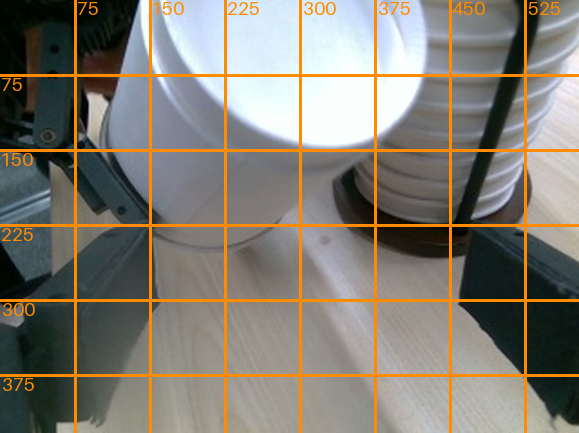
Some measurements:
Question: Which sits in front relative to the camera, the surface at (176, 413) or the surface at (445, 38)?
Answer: surface at (445, 38)

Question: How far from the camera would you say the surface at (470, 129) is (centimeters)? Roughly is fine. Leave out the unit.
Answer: 16

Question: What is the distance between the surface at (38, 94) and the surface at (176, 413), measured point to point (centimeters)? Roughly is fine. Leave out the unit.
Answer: 14

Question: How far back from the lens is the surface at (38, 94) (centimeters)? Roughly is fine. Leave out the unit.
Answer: 13

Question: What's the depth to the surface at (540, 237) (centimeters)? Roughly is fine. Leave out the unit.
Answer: 20

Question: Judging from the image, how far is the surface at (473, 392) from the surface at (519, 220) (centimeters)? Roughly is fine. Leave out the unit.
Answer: 10

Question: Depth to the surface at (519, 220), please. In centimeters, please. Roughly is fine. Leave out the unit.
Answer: 21

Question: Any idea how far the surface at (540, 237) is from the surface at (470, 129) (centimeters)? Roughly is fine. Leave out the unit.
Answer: 8

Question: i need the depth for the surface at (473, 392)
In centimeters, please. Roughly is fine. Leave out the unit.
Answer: 16

